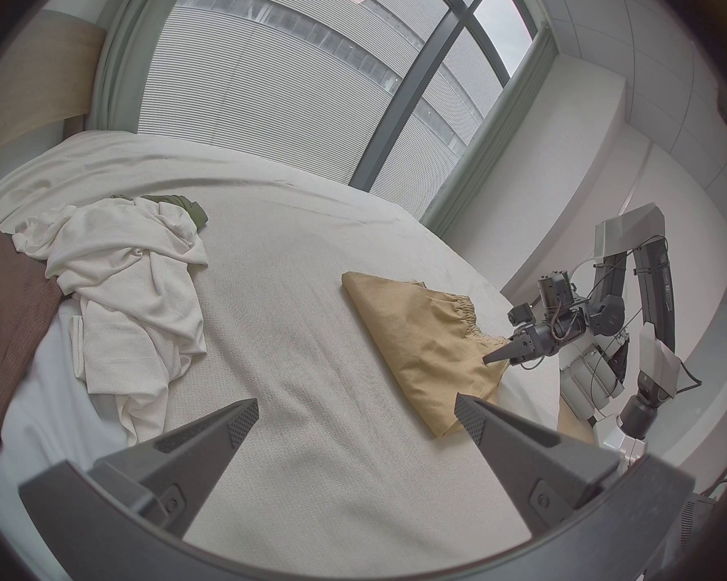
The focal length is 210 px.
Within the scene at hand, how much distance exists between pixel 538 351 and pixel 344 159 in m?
1.424

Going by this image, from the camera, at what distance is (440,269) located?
0.695 metres

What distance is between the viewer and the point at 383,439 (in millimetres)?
175

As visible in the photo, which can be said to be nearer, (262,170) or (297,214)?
(297,214)

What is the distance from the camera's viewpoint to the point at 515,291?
83.50 inches

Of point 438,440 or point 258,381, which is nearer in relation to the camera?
point 258,381

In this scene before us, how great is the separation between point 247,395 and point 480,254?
2091mm

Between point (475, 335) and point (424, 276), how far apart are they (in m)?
0.236

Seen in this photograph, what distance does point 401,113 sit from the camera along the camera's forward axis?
3.543ft

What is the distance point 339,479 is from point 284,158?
1347mm

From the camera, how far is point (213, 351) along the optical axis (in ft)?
0.517

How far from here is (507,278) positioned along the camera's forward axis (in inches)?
66.40

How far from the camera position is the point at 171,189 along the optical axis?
0.949ft

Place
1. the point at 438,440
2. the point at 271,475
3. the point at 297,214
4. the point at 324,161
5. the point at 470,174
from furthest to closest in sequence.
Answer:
the point at 470,174
the point at 324,161
the point at 297,214
the point at 438,440
the point at 271,475

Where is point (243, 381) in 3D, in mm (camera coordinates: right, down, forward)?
(-102, 78, 155)

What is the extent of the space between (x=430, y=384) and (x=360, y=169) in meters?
1.458

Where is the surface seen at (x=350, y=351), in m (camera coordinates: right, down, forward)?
(-0.015, 0.072, 0.245)

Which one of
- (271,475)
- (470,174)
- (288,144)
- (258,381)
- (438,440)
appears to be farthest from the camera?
(470,174)

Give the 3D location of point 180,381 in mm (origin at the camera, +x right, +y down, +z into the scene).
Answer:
(-145, 72, 124)

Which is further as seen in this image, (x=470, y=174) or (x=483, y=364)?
(x=470, y=174)

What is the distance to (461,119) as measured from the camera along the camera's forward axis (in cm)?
127.9

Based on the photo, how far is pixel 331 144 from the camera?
3.698 ft

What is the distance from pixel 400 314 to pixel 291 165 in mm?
1204
